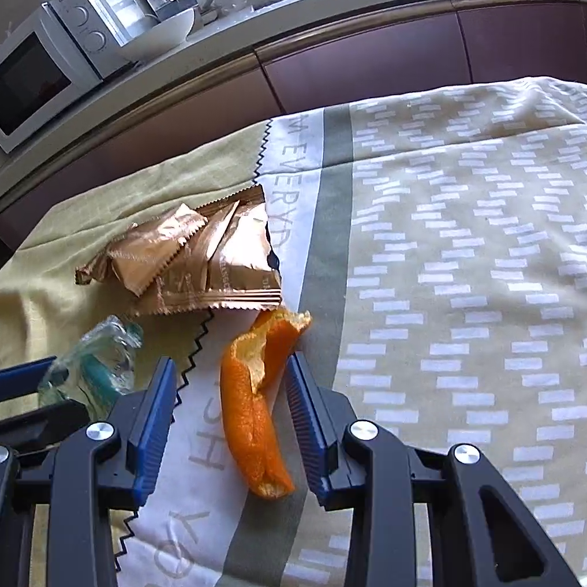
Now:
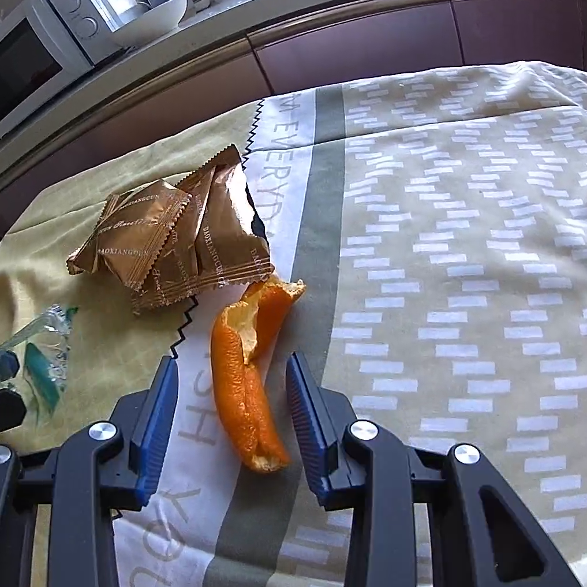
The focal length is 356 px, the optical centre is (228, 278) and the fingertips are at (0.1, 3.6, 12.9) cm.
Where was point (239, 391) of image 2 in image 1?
[248, 422]
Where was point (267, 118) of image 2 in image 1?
[276, 140]
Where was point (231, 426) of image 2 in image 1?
[239, 455]
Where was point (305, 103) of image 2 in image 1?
[313, 125]
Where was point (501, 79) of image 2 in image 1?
[508, 98]
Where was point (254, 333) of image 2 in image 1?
[262, 365]
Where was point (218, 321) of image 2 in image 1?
[227, 353]
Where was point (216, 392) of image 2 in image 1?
[225, 420]
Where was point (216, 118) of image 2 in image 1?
[225, 138]
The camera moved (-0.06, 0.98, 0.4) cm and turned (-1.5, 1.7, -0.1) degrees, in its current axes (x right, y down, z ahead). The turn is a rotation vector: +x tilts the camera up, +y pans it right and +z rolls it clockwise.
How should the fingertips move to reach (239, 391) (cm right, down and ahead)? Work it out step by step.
Match in image 1: (248, 422)
Lens distortion: too large to triangulate
Depth by eye ≈ 11.8 cm
Right of the camera ≈ 0.4 cm
Down from the camera ≈ 3.9 cm
From the fingertips = (right, down, depth) − fingertips = (0.4, 3.9, 11.8) − (0.1, 3.6, 12.9) = (0.3, 0.3, -1.1) cm
Between the fingers? yes
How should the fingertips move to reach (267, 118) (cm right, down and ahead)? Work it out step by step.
Match in image 1: (276, 140)
Lens distortion: too large to triangulate
Depth by eye ≈ 26.1 cm
Right of the camera ≈ 3.1 cm
Down from the camera ≈ -12.7 cm
From the fingertips = (right, down, depth) − fingertips = (3.1, -12.7, 26.1) − (0.1, 3.6, 12.9) = (3.0, -16.3, 13.2) cm
Between the fingers? no
